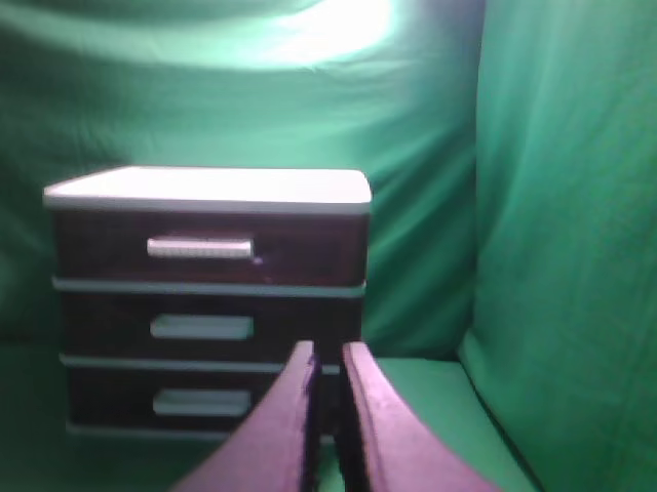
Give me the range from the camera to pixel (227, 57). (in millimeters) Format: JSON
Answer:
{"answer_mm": 651}
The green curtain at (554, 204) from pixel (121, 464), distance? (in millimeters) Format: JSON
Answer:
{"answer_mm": 505}
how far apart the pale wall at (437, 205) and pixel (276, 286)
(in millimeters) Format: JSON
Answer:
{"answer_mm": null}
